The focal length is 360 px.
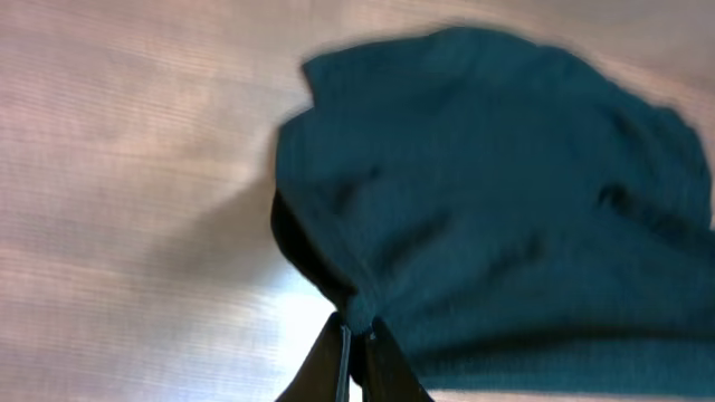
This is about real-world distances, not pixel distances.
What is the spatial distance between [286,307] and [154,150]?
199mm

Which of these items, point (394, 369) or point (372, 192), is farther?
point (372, 192)

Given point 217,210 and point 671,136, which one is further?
point 671,136

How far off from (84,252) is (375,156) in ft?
0.930

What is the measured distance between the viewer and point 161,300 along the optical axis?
34.1 centimetres

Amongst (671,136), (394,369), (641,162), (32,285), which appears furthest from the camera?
(671,136)

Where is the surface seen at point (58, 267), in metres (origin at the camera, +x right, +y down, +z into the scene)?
(-0.268, 0.059, 0.321)

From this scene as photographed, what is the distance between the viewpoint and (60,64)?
325mm

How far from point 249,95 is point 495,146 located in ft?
0.860

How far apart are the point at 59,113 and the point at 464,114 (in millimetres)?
390

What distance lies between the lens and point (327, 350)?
71 millimetres

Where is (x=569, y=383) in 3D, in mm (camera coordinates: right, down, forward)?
(196, 170, 335)

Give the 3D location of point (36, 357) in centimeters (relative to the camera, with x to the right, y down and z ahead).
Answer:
(-28.3, 13.7, 31.6)

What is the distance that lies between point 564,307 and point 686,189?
0.235 metres

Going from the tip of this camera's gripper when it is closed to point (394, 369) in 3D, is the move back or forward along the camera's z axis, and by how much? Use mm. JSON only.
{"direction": "back", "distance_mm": 31}

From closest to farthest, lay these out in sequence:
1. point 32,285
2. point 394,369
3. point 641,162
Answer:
point 394,369 → point 32,285 → point 641,162

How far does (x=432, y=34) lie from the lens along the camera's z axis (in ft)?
1.332

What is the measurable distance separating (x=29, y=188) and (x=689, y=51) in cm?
74.0

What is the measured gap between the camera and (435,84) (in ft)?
1.297

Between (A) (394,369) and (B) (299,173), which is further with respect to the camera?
(B) (299,173)

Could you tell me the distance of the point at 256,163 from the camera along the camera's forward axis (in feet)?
1.195

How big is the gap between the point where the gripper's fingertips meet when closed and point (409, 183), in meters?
0.273

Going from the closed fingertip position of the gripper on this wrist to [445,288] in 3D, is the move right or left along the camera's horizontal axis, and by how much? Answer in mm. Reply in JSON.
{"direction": "right", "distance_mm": 81}

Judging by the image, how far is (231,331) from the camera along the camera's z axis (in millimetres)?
355

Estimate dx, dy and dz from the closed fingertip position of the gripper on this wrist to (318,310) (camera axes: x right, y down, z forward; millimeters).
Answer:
(-40, 79, 280)

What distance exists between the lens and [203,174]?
35.2cm

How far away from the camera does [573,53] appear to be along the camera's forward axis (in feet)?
1.460
